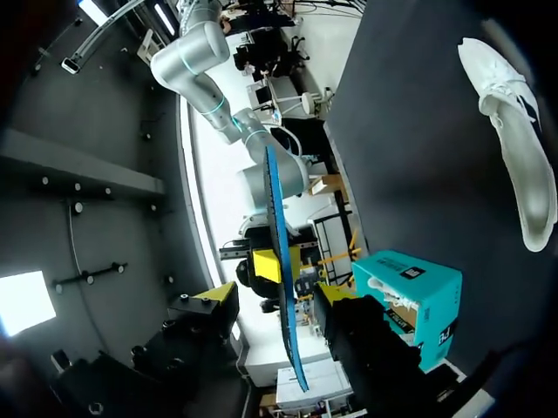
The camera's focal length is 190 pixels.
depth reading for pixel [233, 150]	3.24 meters
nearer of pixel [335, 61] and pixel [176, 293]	pixel [335, 61]
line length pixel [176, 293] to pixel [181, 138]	2.89 meters
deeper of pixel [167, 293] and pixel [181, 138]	pixel [181, 138]
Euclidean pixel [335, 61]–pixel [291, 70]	1.48 meters
